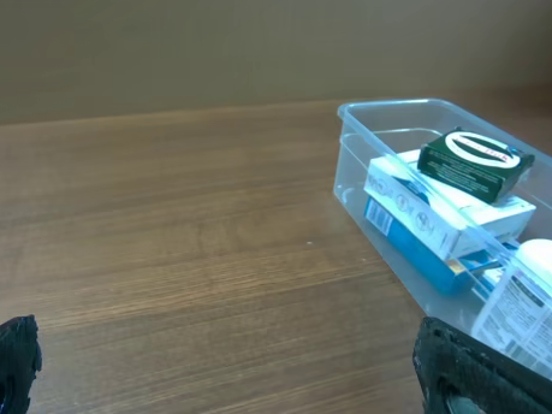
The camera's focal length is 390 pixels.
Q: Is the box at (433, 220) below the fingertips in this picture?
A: no
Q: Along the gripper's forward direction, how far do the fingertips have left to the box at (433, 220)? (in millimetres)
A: approx. 196mm
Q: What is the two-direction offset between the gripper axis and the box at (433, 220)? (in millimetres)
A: right: 160mm; down: 78mm
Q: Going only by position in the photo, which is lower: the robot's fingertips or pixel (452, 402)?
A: pixel (452, 402)
